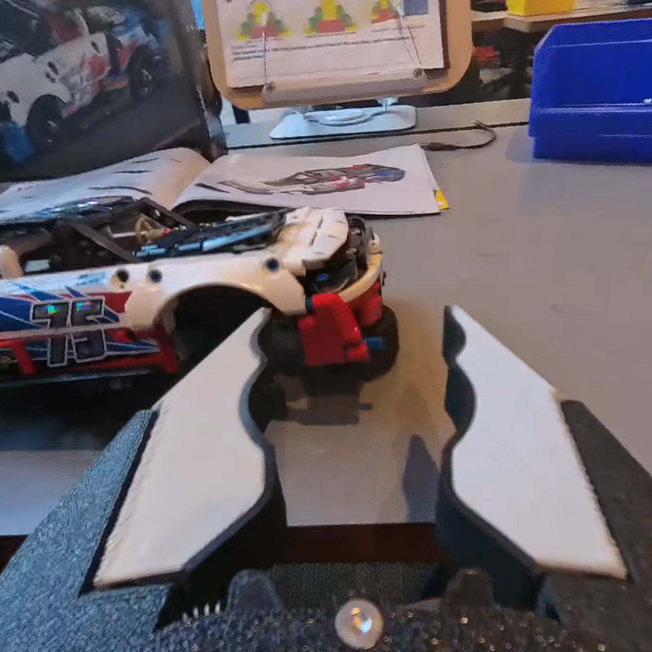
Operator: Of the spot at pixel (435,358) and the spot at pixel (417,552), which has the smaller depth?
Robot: The spot at pixel (417,552).
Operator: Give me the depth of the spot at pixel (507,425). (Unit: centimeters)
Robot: 8.3cm.
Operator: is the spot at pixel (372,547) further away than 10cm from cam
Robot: Yes.
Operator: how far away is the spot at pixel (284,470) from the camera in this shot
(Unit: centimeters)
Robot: 18.3cm.
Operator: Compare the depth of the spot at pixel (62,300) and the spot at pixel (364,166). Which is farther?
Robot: The spot at pixel (364,166).
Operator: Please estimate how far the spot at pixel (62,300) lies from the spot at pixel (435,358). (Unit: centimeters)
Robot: 17.6cm.
